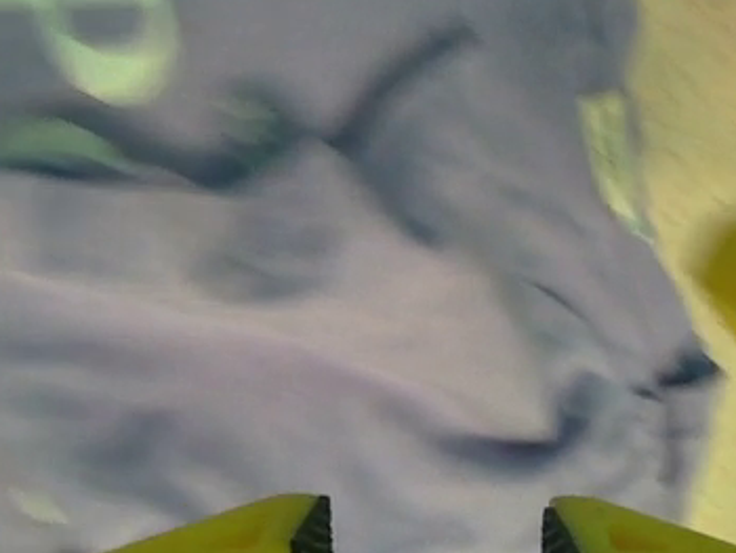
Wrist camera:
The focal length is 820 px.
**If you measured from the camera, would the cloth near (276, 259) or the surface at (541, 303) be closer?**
The cloth near (276, 259) is nearer the lens.

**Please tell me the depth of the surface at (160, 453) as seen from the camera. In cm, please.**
Its depth is about 18.9 cm.

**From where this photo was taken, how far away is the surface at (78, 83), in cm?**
The camera is 17.4 cm from the surface at (78, 83).

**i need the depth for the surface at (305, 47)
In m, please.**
I'd estimate 0.207 m.

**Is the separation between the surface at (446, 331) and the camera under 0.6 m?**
Yep.

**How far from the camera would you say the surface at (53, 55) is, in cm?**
It's roughly 17.1 cm from the lens.

